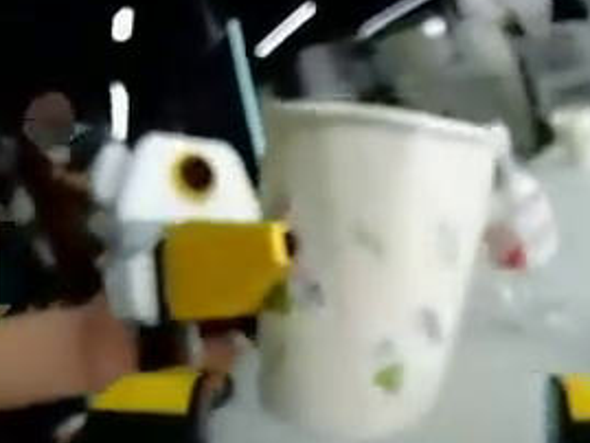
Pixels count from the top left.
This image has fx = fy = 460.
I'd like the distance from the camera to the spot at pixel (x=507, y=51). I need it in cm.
298.2 cm
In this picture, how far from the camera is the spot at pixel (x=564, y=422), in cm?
7.9 cm
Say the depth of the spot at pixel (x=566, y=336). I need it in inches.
12.7 in
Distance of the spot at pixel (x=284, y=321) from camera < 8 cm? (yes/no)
No
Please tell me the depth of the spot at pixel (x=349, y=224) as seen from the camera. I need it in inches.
3.6 in
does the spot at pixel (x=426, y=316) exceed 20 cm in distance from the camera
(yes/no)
No
